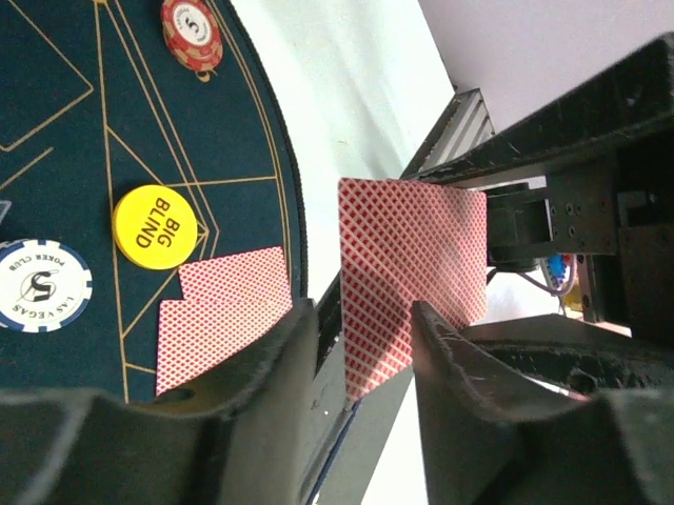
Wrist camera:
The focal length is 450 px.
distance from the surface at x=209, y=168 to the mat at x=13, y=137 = 10.9 centimeters
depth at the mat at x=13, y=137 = 22.9 centimeters
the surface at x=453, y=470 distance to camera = 7.3 centimeters
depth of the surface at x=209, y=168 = 31.1 centimeters
